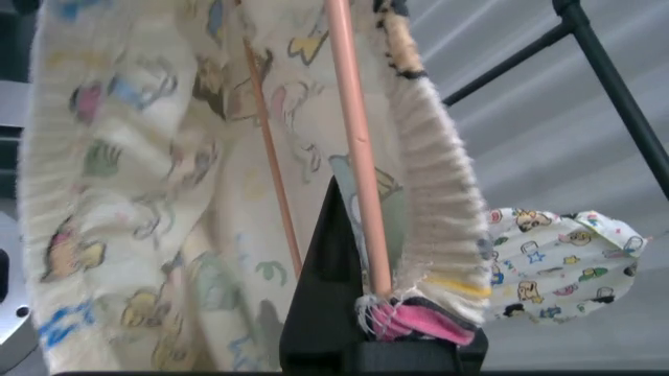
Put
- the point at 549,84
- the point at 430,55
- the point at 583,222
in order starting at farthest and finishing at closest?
the point at 430,55
the point at 549,84
the point at 583,222

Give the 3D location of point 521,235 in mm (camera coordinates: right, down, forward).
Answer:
(327, 81, 578)

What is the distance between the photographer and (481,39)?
4.223 feet

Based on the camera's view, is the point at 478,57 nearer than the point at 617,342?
No

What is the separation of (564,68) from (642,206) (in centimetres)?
47.0

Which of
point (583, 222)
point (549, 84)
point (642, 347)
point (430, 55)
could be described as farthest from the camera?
point (430, 55)

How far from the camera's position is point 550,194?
3.626ft

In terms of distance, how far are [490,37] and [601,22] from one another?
349 mm

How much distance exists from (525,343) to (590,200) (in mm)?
508

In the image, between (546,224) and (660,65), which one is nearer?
(546,224)

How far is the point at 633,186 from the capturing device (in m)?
0.937

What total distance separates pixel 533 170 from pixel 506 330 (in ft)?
1.836

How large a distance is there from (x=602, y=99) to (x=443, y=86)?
562 mm

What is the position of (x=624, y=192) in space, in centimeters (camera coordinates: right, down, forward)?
(84.2, 1.2, 95.2)

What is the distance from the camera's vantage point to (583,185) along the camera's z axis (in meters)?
1.037

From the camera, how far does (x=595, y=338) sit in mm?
966

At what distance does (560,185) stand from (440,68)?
0.664 m

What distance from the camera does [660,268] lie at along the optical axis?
88.6 centimetres

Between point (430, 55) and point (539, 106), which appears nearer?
point (539, 106)

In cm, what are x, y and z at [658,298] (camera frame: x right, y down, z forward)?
(86.9, 29.2, 88.1)

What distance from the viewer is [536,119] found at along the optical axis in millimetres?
1151

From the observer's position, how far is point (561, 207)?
1.073 metres

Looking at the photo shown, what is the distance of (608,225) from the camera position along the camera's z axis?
1.790 ft
